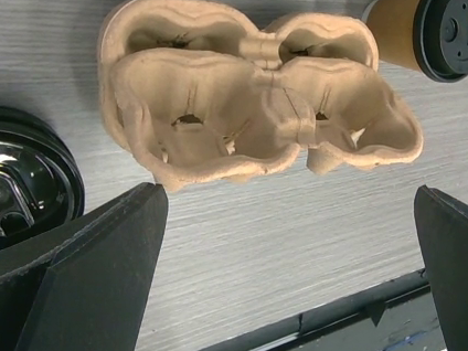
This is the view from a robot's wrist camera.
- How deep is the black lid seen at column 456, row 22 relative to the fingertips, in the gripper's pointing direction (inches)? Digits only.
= 8.4
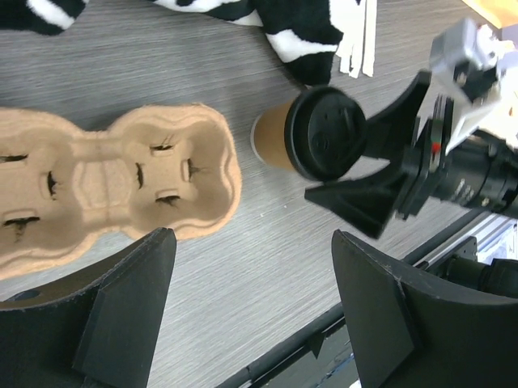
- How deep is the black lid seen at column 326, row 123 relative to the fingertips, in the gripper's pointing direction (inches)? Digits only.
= 5.5
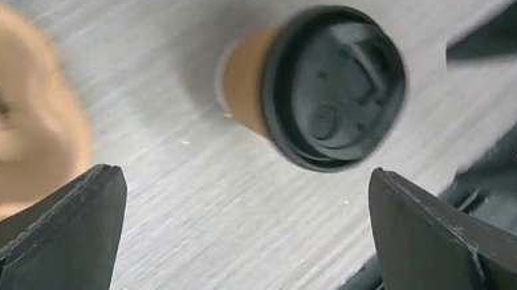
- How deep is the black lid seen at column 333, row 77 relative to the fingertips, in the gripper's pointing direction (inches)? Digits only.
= 3.9
